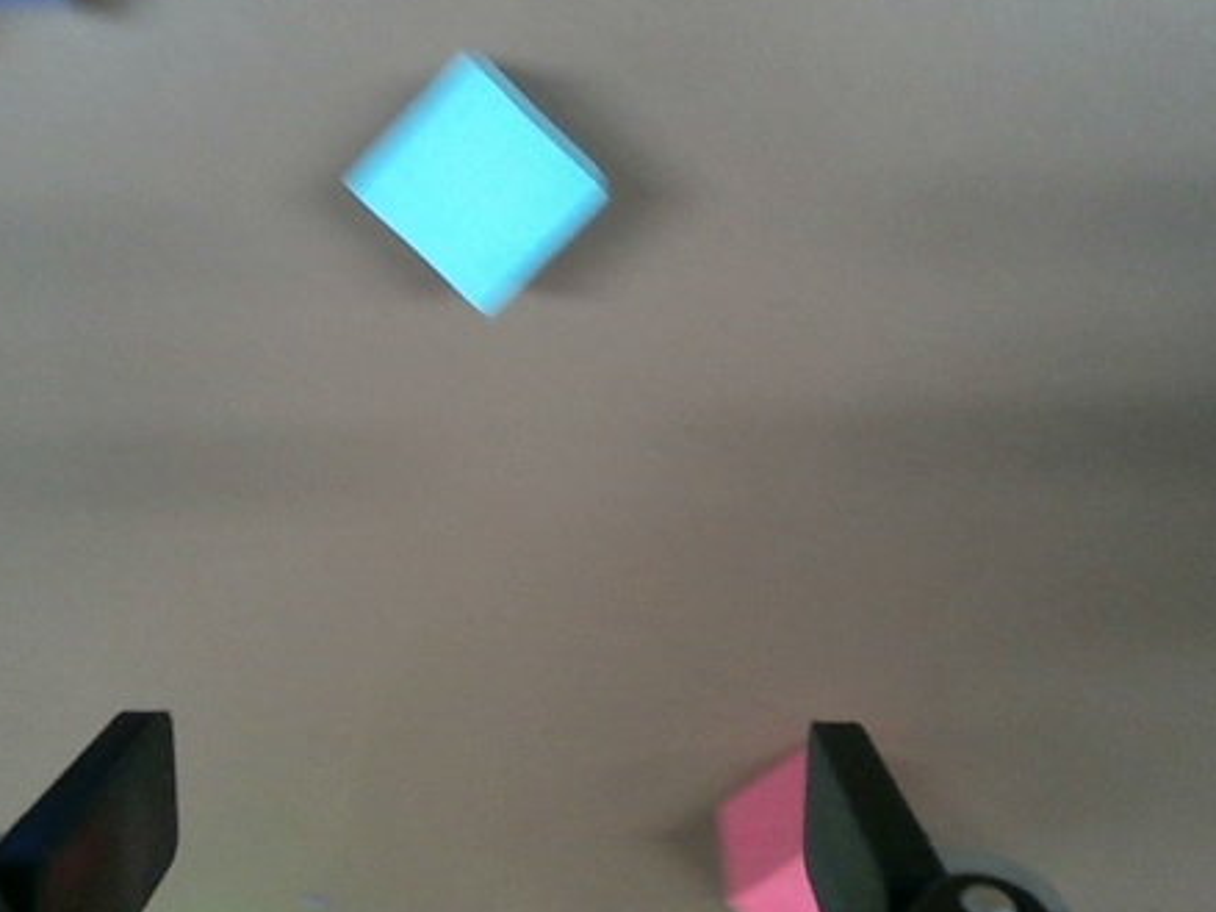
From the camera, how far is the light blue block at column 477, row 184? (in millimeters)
About 351 mm
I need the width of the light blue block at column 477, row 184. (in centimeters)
About 6.7 cm
